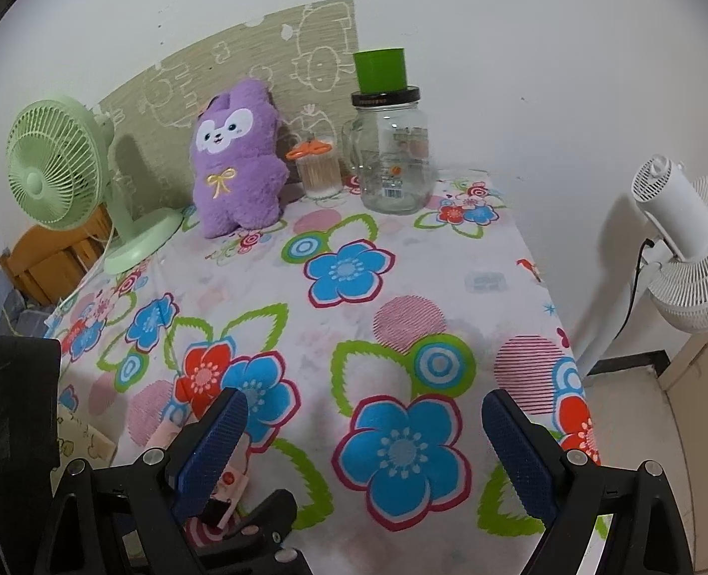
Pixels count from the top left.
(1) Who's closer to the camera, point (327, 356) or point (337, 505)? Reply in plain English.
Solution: Of point (327, 356) and point (337, 505), the one in front from the camera's view is point (337, 505).
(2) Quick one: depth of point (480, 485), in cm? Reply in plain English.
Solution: The photo places point (480, 485) at a depth of 13.3 cm.
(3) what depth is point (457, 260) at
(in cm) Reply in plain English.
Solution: Point (457, 260) lies at roughly 27.1 cm from the camera.
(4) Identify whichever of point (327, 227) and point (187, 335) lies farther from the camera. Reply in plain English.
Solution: Between point (327, 227) and point (187, 335), the greater distance from the camera belongs to point (327, 227).
